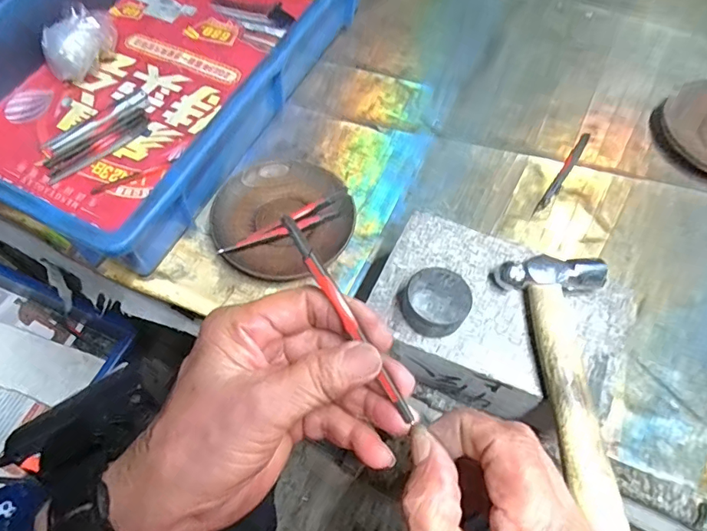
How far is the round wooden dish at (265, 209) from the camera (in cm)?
39.5
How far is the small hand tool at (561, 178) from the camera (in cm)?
41.1
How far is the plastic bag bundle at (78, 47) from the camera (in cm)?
47.5
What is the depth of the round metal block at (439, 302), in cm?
28.6
